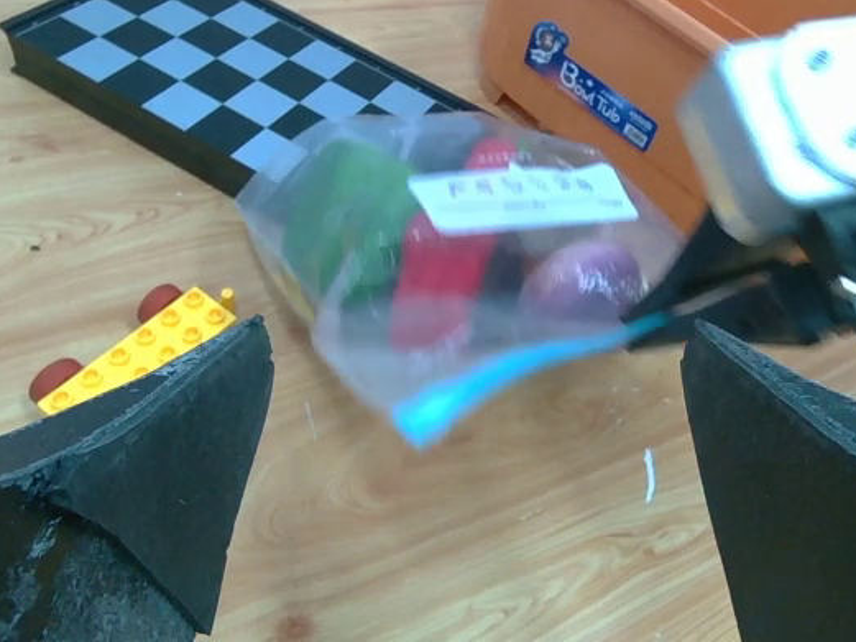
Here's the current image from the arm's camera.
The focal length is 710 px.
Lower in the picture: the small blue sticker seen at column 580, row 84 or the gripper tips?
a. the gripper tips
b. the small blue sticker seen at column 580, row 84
a
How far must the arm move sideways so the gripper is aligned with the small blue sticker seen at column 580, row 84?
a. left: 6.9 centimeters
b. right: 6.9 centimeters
b
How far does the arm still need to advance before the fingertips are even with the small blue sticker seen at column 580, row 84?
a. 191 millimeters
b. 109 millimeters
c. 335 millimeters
c
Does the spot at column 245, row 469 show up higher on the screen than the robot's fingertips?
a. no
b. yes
a
